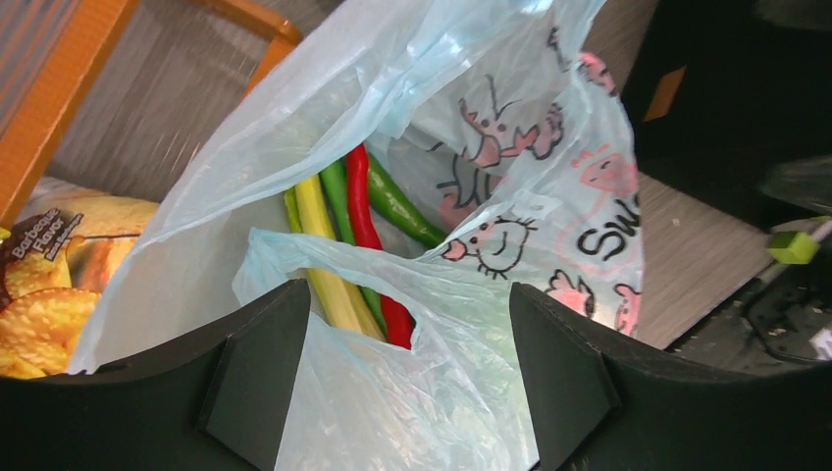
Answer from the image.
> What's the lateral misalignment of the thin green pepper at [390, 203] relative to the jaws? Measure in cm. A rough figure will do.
For the thin green pepper at [390, 203]: 2 centimeters left.
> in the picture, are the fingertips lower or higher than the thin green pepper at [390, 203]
The fingertips are lower in the picture.
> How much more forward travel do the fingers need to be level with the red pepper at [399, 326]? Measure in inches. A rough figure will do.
The red pepper at [399, 326] is 3 inches ahead.
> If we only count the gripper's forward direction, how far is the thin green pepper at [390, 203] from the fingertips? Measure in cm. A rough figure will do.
Looks like 18 centimeters.
